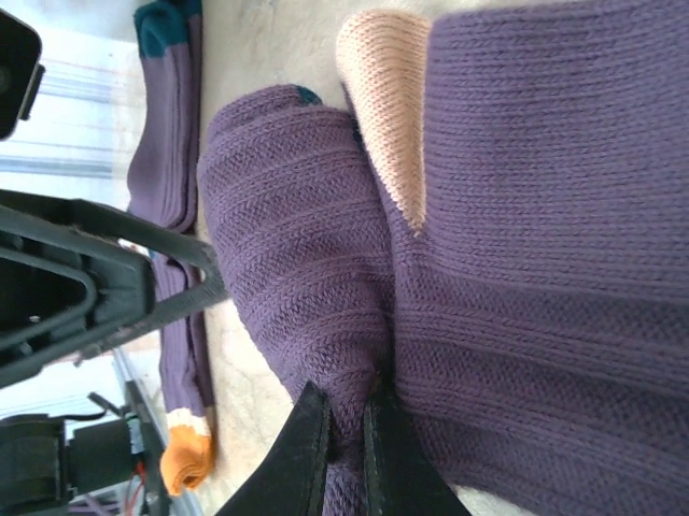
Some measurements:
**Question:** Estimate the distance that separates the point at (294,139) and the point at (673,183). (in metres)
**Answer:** Approximately 0.069 m.

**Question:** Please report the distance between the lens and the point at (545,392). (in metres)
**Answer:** It's roughly 0.069 m from the lens.

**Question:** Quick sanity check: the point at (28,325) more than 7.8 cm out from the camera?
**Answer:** yep

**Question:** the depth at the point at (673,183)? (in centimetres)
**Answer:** 5.8 cm or so.

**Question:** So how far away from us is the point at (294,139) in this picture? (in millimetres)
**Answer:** Looks like 94 mm.

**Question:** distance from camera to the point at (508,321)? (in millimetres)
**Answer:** It's roughly 75 mm from the lens.

